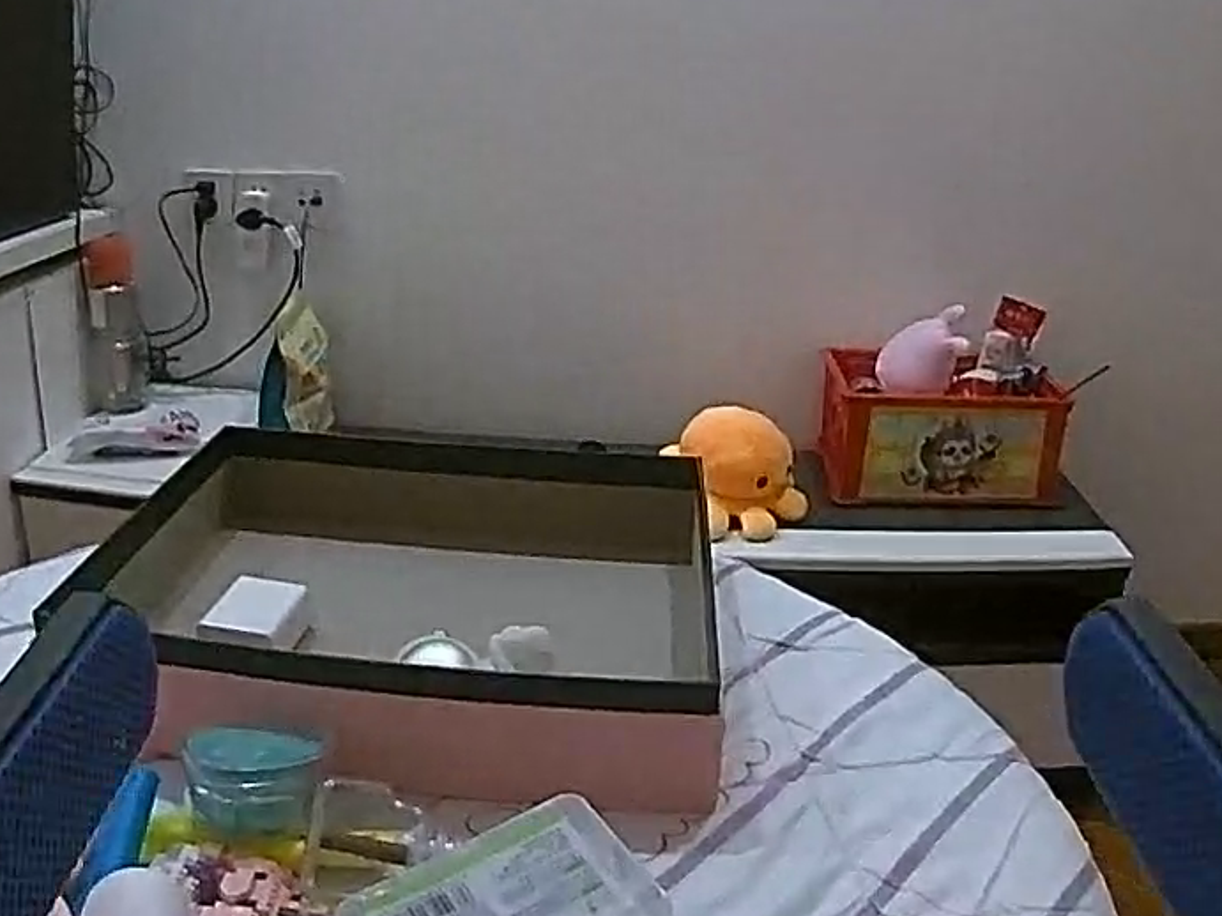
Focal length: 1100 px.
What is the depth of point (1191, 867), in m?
0.076
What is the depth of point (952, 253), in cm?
156.6
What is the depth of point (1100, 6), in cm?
147.6
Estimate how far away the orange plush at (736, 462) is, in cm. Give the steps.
Real size ≈ 17.4 cm
Endpoints: (705, 411), (775, 527)
Size in the image = √((775 - 705)² + (527 - 411)²) = 135 px
Depth = focal length · real size / size in the image = 1100 · 17.4 / 135 = 141.8 cm
